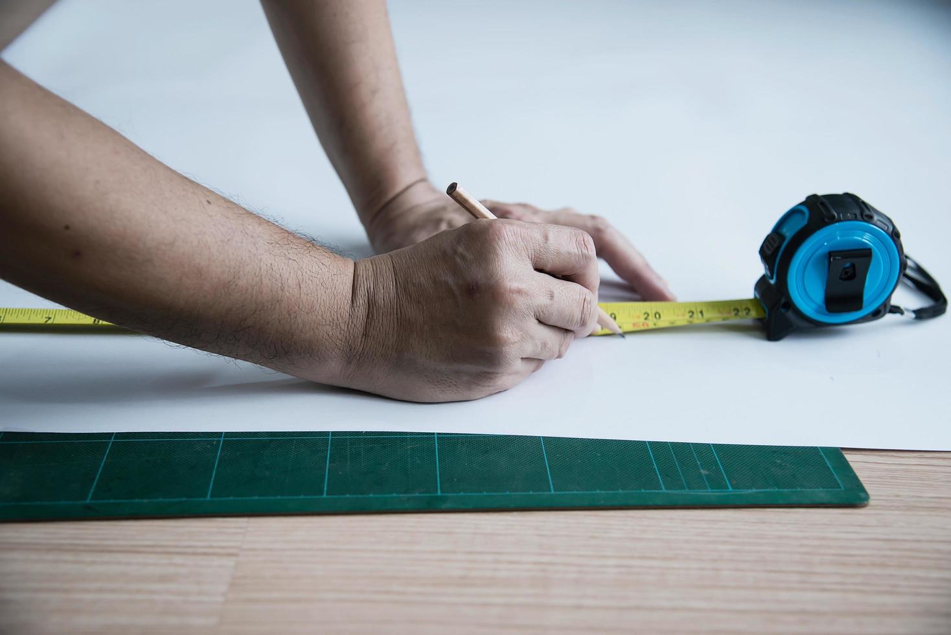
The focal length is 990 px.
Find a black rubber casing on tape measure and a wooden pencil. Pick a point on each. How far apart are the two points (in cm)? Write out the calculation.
Black rubber casing on tape measure: at (829, 265), depth ≈ 54.2 cm
Wooden pencil: at (484, 213), depth ≈ 52.8 cm
Gap across the image ≈ 19.1 cm
Depth gap = 54.2 - 52.8 = 1.4 cm
Straight-line distance = sqrt(gap across the image^2 + depth gap^2) = sqrt(19.1^2 + 1.4^2) = 19.2 cm
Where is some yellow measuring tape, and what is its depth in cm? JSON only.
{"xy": [668, 315], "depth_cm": 58.8}
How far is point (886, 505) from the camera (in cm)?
47.6
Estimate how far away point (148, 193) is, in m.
0.437
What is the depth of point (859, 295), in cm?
55.5
